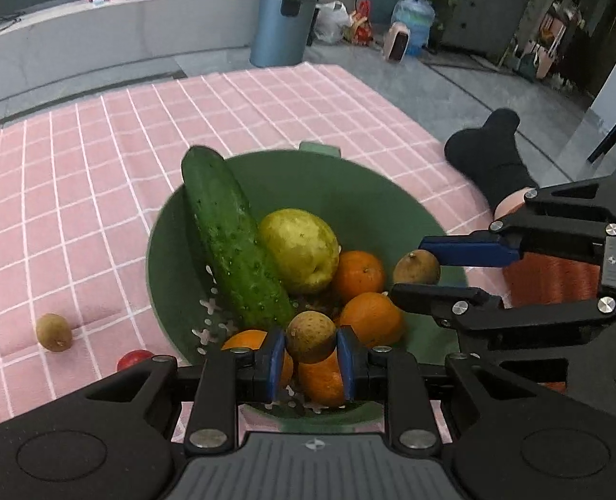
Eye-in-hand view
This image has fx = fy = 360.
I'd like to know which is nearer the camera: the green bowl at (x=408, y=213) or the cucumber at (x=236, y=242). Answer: Closer: the cucumber
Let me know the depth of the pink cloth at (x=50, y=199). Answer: Its depth is about 277 mm.
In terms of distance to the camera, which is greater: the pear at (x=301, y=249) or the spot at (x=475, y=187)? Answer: That's the spot at (x=475, y=187).
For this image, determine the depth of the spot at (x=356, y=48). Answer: It's roughly 1910 mm from the lens.
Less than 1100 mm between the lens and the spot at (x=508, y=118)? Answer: yes
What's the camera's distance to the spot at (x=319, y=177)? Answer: Roughly 270 mm.
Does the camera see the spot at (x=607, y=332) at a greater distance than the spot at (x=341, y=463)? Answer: yes
